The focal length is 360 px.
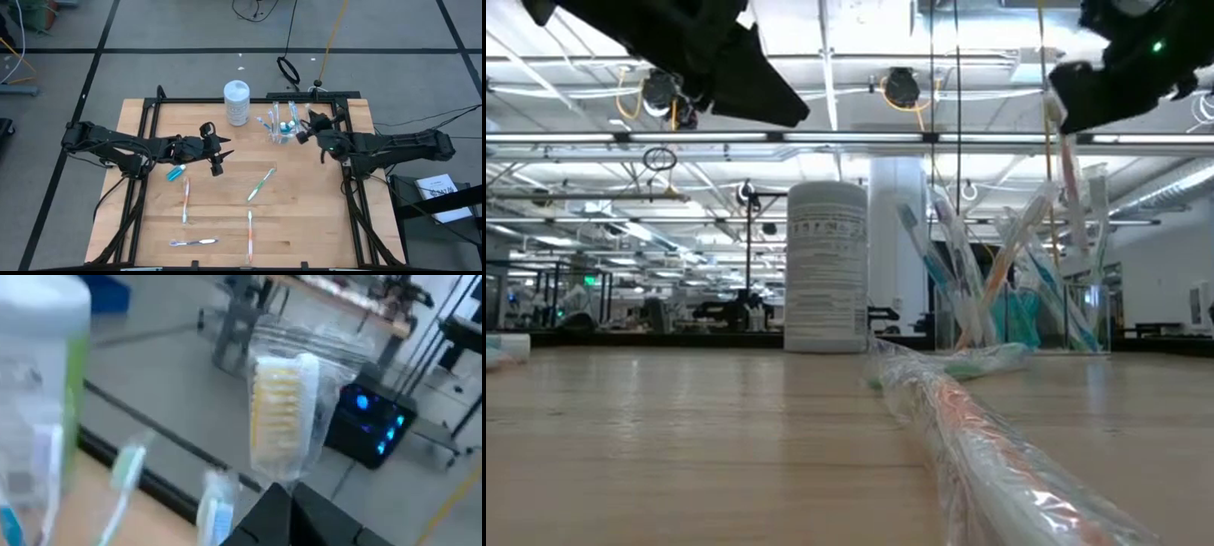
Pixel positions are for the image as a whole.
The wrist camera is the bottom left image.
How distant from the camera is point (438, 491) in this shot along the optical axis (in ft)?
7.792

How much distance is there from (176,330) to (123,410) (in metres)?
1.457

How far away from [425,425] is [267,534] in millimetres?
3230

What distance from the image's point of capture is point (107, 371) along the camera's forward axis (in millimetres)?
2263

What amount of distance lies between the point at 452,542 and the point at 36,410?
7.465 ft

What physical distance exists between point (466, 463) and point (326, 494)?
171.6 centimetres

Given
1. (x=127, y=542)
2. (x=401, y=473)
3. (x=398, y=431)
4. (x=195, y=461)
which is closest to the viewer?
(x=127, y=542)

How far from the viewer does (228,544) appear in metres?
0.065

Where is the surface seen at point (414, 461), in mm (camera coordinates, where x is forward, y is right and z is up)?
(2639, 1308, -383)

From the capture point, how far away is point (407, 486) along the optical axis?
2300mm

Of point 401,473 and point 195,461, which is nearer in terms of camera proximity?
point 195,461

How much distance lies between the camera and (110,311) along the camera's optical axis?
120.52 inches

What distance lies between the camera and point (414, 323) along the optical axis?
96.37 inches

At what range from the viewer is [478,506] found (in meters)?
2.394

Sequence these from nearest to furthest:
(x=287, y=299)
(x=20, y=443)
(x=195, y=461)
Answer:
1. (x=20, y=443)
2. (x=195, y=461)
3. (x=287, y=299)

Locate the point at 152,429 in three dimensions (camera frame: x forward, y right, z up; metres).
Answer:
(1.915, -0.463, -0.100)

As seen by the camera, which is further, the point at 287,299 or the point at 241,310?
the point at 287,299

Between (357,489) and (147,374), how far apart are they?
150.7 centimetres

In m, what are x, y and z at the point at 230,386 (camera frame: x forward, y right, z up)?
(2.639, -0.070, 0.169)

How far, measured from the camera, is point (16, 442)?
0.312 meters

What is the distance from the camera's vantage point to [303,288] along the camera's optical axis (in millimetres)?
2325

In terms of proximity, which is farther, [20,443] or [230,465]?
[230,465]

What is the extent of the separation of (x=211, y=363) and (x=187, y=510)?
2.532 metres
